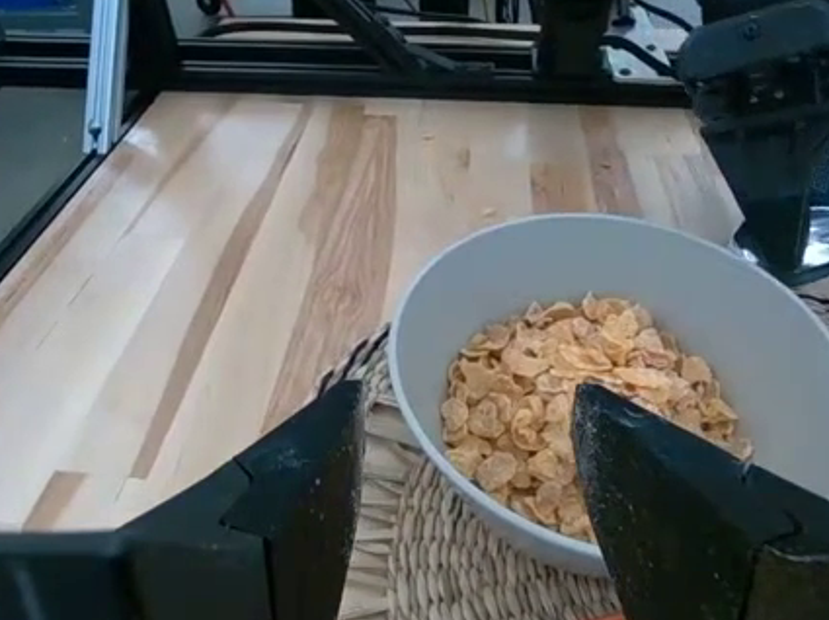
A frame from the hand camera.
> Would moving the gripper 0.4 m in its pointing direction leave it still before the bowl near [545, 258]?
No.
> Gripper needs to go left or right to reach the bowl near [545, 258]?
Right.
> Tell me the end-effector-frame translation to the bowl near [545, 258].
Right by 0.054 m, down by 0.032 m and forward by 0.202 m.
